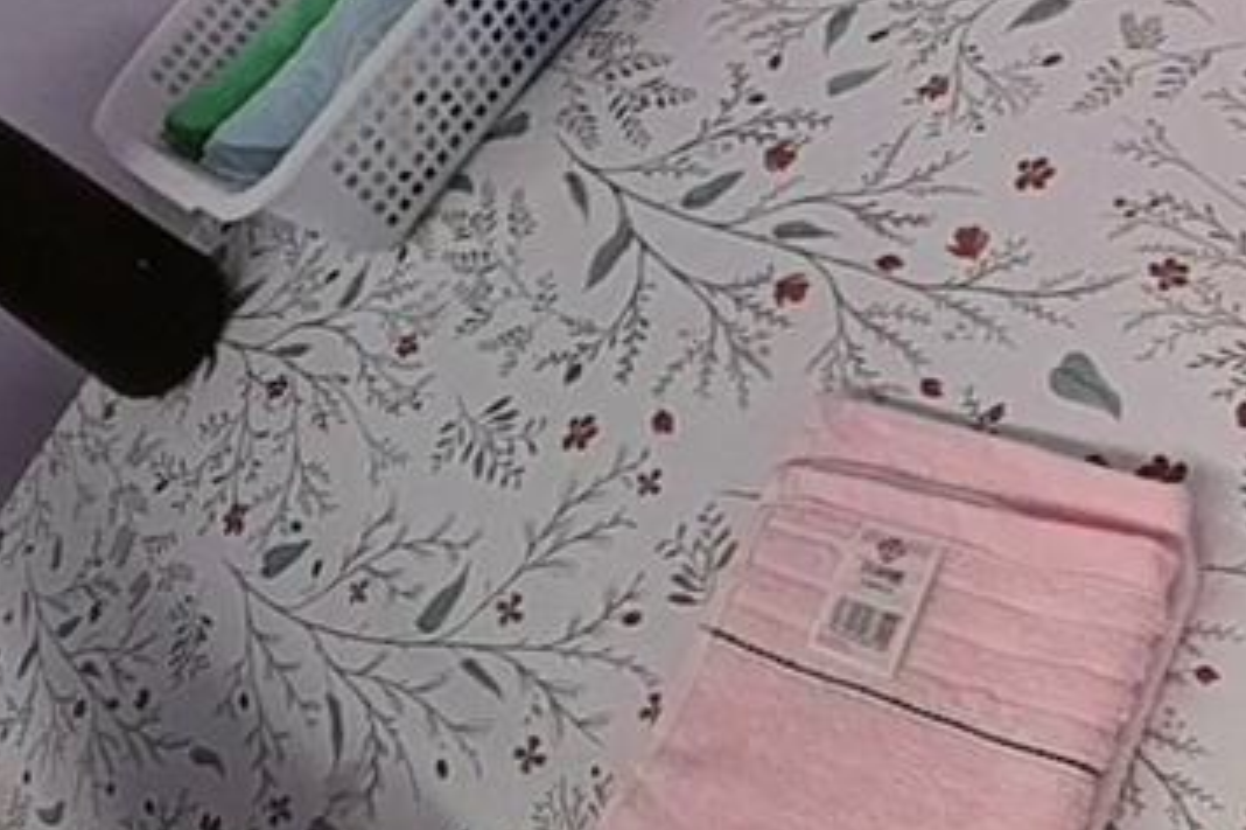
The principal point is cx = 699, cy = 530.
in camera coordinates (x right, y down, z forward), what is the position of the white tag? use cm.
(5.8, 2.5, 38.8)

